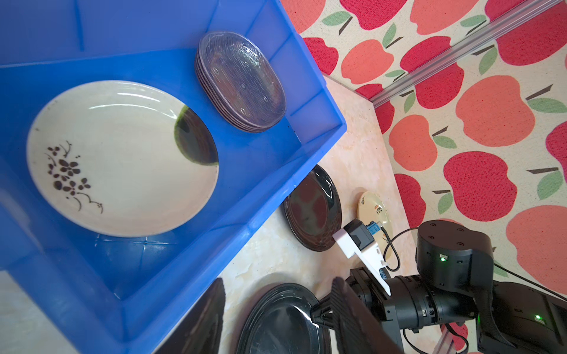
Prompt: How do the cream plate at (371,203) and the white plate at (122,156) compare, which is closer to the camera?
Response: the white plate

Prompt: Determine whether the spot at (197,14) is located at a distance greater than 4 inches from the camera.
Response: yep

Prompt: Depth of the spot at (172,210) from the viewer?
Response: approx. 8.2 inches

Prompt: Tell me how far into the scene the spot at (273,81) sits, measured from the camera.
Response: approx. 13.6 inches

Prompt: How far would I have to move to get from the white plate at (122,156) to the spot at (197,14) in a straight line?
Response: approx. 7.2 inches

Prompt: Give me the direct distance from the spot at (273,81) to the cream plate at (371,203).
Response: approx. 14.5 inches

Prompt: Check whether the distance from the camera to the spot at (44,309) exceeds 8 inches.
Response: nope

